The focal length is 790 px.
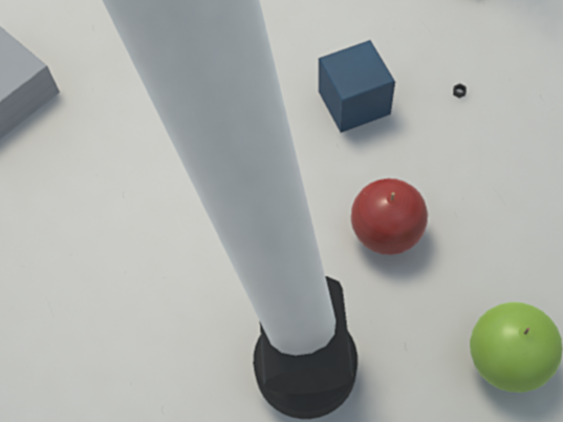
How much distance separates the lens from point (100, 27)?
2.892 feet

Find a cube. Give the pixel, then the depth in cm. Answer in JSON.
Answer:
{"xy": [355, 85], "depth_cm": 76.1}

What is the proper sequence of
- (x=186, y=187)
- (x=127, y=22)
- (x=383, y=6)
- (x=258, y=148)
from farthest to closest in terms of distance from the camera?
(x=383, y=6), (x=186, y=187), (x=258, y=148), (x=127, y=22)

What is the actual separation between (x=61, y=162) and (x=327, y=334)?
37.5 centimetres

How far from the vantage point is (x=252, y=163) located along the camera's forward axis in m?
0.34

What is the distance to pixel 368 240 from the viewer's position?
2.306 feet

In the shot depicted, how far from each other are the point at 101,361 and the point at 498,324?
1.133ft

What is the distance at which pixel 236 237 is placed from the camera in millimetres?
398

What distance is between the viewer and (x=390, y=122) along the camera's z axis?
0.81 m

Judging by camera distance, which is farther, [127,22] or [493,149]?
[493,149]

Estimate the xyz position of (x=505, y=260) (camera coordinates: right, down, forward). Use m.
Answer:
(0.209, 0.046, 0.731)

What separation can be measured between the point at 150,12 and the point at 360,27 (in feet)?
2.12

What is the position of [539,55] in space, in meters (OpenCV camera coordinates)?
(0.276, -0.167, 0.841)

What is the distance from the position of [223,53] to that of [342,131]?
535 millimetres

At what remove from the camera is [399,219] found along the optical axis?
687 millimetres

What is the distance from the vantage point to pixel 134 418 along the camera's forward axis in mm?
676

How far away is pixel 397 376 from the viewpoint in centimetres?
68.4

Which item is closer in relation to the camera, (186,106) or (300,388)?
(186,106)
